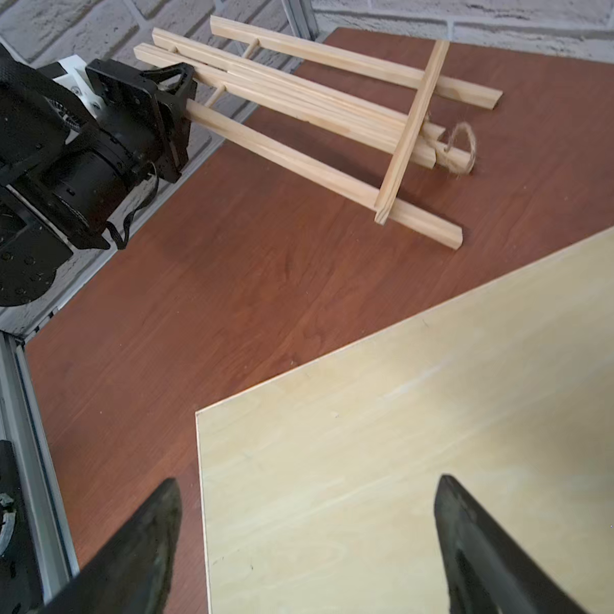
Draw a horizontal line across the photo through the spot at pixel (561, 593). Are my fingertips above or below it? above
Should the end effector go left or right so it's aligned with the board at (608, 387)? right
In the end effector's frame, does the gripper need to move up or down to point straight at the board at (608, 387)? down
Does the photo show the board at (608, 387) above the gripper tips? yes
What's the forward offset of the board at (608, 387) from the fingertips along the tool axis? 12.4 cm
